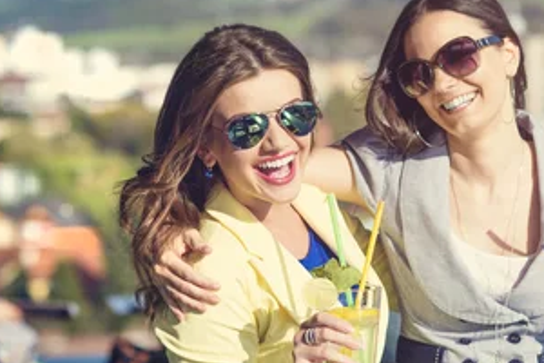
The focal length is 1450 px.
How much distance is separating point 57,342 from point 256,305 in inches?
636

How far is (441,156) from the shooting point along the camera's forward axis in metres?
1.85

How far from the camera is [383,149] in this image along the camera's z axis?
1.90 m

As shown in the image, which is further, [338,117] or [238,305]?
[338,117]

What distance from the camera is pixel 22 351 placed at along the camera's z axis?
15.5 feet

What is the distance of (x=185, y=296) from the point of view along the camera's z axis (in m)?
1.58

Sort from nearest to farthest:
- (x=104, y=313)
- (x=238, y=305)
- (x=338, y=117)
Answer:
1. (x=238, y=305)
2. (x=104, y=313)
3. (x=338, y=117)

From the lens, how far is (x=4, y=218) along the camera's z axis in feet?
60.8

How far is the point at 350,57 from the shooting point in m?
23.5

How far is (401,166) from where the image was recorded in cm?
186

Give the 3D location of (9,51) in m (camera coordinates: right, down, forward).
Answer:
(-3.51, -1.74, 19.71)

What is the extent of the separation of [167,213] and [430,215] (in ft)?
1.11

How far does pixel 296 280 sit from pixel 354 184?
0.27m

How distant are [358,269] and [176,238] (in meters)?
0.21

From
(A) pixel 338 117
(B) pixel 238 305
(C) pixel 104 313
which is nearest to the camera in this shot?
(B) pixel 238 305

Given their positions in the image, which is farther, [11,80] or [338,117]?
[338,117]

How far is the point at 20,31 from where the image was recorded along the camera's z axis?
20815 mm

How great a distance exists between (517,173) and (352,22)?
21756 mm

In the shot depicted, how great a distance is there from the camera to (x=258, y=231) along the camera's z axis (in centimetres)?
167

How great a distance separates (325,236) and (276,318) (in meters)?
0.17

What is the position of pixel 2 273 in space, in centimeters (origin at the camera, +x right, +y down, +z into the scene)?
(-307, 105, 1668)

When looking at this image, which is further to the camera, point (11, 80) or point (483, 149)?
point (11, 80)

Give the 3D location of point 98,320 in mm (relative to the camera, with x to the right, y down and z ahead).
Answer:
(-2202, 1765, 18529)
